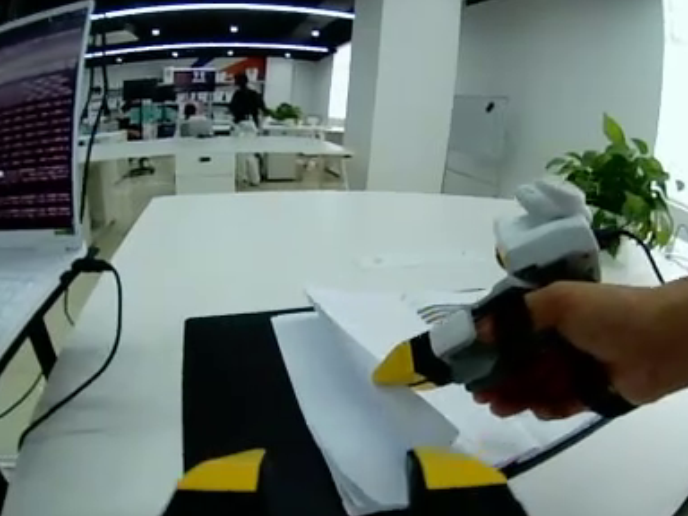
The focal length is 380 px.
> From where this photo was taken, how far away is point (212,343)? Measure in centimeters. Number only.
41.0
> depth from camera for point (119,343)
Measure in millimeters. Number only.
385
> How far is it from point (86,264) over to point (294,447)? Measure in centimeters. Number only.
24.7
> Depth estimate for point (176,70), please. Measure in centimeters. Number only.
427.0
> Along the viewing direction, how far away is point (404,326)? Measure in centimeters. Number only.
46.0
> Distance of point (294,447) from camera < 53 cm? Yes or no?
Yes
